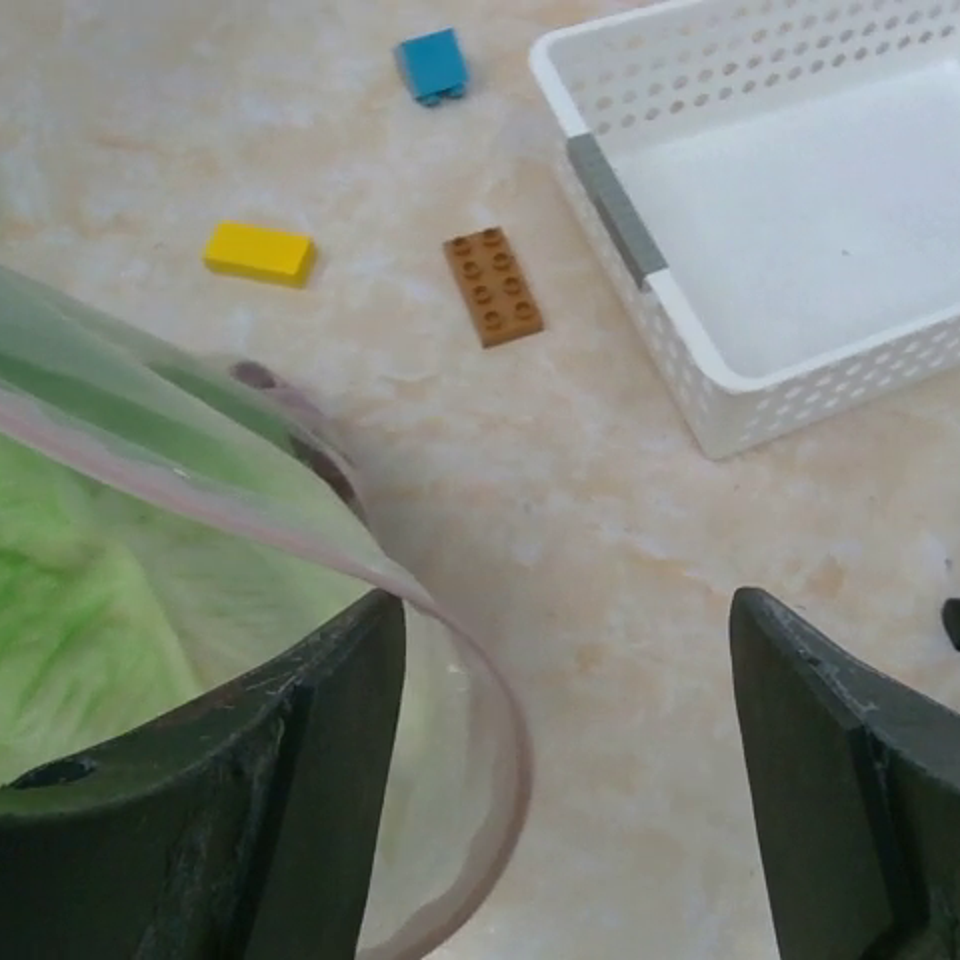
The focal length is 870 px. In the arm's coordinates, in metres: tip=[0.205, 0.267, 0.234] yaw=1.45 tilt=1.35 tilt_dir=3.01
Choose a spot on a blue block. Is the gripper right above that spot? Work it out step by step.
Blue block: pixel (429, 59)
Going straight down, the gripper lands at: (562, 794)
Error right in the image ≈ -0.079 m
Error up in the image ≈ 0.383 m
Image right, in the arm's axes = (cos(yaw), sin(yaw)) = (cos(1.45), sin(1.45)) = (0.121, 0.993)
Image up, in the arm's axes = (-sin(yaw), cos(yaw)) = (-0.993, 0.121)
Move = error right × image right + error up × image up = -0.079 × (0.121, 0.993) + 0.383 × (-0.993, 0.121) = (-0.390, -0.032) m
Goal = tip + move = (0.205, 0.267) + (-0.390, -0.032) = (-0.185, 0.235) m
Length of the move = √((-0.390)² + (-0.032)²) = 0.391 m
Lined up (within 0.02 m)? 0.391 ≥ 0.02, so no
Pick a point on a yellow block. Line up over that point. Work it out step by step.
Yellow block: pixel (263, 255)
Going straight down, the gripper lands at: (562, 794)
Error right in the image ≈ -0.153 m
Error up in the image ≈ 0.253 m
Image right, in the arm's axes = (cos(yaw), sin(yaw)) = (cos(1.45), sin(1.45)) = (0.121, 0.993)
Image up, in the arm's axes = (-sin(yaw), cos(yaw)) = (-0.993, 0.121)
Move = error right × image right + error up × image up = -0.153 × (0.121, 0.993) + 0.253 × (-0.993, 0.121) = (-0.270, -0.121) m
Goal = tip + move = (0.205, 0.267) + (-0.270, -0.121) = (-0.065, 0.146) m
Length of the move = √((-0.270)² + (-0.121)²) = 0.296 m
Lined up already (within 0.02 m)? 0.296 ≥ 0.02, so no
